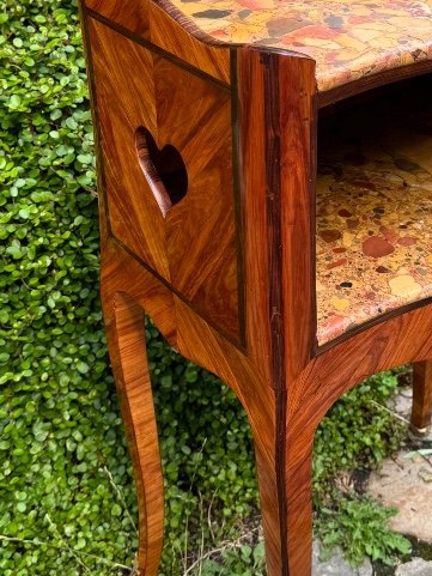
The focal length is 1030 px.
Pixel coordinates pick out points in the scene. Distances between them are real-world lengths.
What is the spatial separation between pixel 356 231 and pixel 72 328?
712mm

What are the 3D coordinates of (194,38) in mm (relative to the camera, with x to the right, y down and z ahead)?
(-27, -298, 1210)

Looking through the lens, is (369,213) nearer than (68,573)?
Yes

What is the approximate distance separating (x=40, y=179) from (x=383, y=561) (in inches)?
40.4

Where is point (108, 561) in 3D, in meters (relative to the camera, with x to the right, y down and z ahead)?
(-0.20, 0.52, 2.10)

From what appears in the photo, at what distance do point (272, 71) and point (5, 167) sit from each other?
99 centimetres

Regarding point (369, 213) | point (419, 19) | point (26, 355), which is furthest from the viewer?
point (26, 355)

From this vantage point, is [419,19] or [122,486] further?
[122,486]

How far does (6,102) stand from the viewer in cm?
202

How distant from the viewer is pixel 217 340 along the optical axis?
1.45 meters

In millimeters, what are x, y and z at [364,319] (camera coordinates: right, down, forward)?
(197, 40, 1375)

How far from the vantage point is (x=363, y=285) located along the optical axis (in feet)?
4.69

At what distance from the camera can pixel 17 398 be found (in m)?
2.02

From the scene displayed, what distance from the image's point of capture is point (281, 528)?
145 cm

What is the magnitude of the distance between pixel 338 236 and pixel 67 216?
0.67m

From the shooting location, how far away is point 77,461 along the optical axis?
210 centimetres

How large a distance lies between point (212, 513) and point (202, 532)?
5 cm

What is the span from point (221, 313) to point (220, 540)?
0.91 meters

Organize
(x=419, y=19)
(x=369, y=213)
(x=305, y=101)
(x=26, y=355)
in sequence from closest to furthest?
(x=305, y=101) → (x=419, y=19) → (x=369, y=213) → (x=26, y=355)

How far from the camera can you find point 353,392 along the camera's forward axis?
7.89ft

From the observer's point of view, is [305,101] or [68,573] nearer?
[305,101]

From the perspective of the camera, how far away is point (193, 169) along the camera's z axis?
1.35 m

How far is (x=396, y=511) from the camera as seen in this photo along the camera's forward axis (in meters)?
2.24
